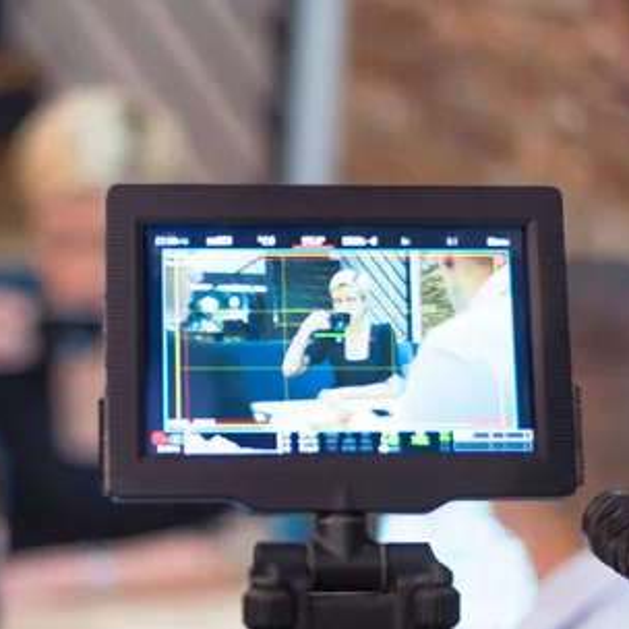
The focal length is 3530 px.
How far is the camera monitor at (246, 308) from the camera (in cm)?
136.7
